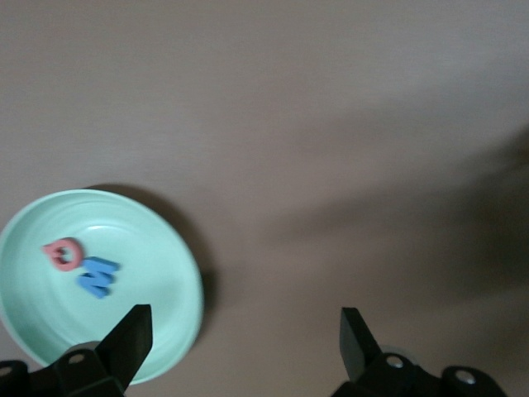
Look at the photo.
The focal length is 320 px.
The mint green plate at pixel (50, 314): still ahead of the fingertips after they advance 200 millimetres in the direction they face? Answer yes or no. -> no
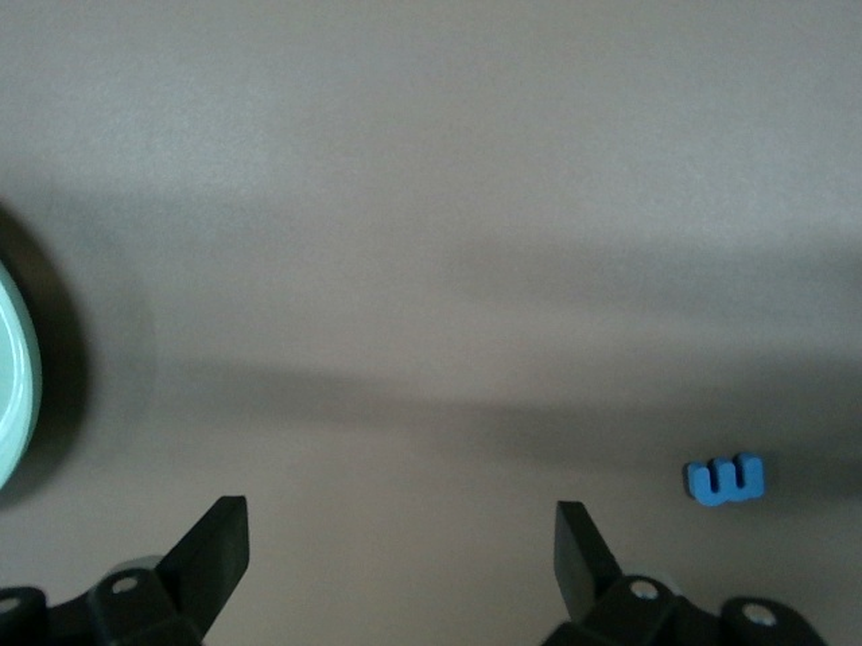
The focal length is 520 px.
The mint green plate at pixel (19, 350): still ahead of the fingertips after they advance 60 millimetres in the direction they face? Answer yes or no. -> yes
